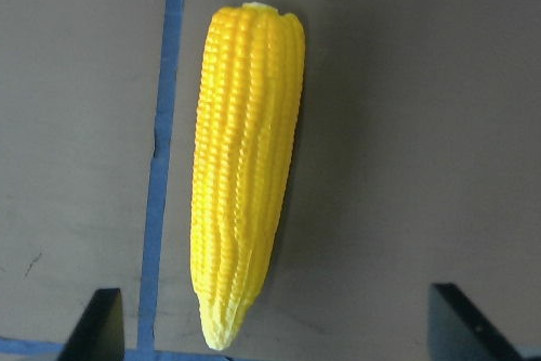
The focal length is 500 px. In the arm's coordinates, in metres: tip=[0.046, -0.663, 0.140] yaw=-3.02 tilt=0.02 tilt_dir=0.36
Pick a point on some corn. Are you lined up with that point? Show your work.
Corn: pixel (246, 170)
Going straight down, the gripper lands at: (260, 213)
Offset right in the picture ≈ -0.007 m
Offset up in the picture ≈ 0.023 m
Picture right, in the arm's axes = (cos(yaw), sin(yaw)) = (cos(-3.02), sin(-3.02)) = (-0.993, -0.121)
Picture up, in the arm's axes = (-sin(yaw), cos(yaw)) = (0.121, -0.993)
Move = offset right × picture right + offset up × picture up = -0.007 × (-0.993, -0.121) + 0.023 × (0.121, -0.993) = (0.010, -0.022) m
Target = tip + move = (0.046, -0.663) + (0.010, -0.022) = (0.056, -0.685) m
Distance to move = √(0.010² + (-0.022)²) = 0.024 m
Lined up (within 0.02 m)? 0.024 ≥ 0.02, so no
